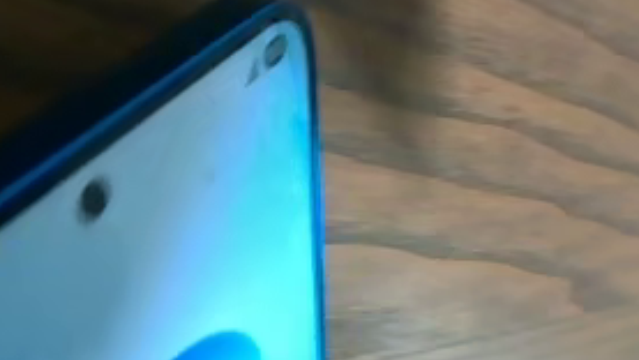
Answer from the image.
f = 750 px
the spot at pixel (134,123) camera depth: 0.073 m
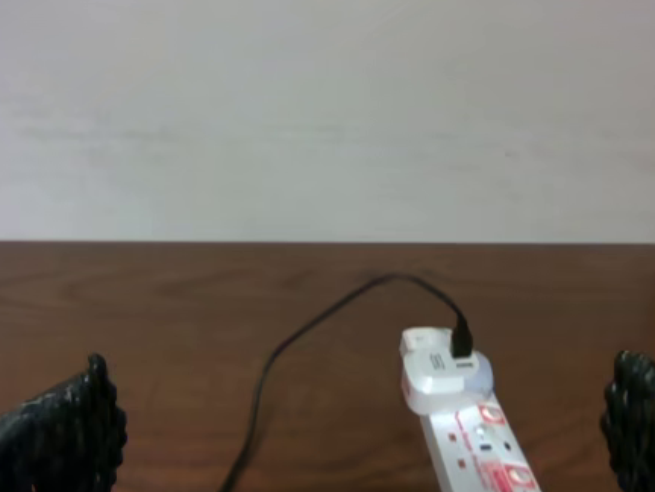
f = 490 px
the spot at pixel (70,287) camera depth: 0.563 m
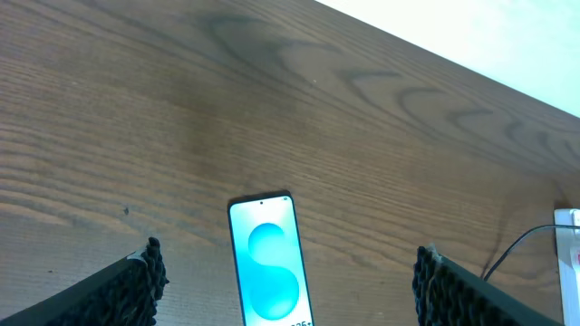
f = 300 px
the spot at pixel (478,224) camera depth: 0.451 m
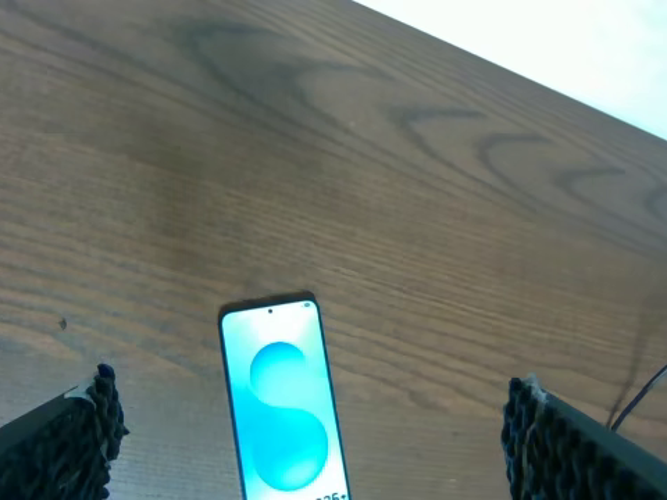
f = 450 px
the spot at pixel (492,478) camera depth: 0.381 m
